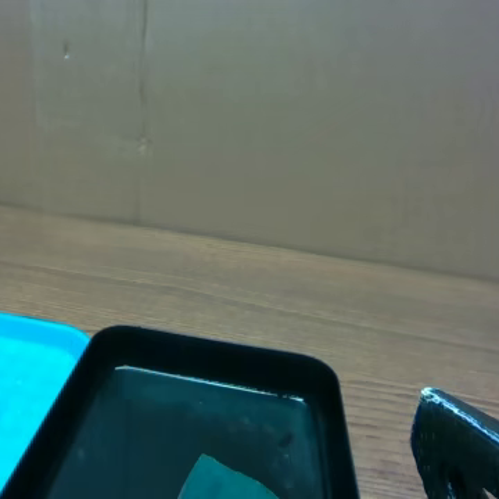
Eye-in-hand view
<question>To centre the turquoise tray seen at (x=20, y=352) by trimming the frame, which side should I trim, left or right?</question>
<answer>right</answer>
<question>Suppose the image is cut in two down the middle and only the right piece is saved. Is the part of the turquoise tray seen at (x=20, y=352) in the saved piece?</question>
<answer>no</answer>
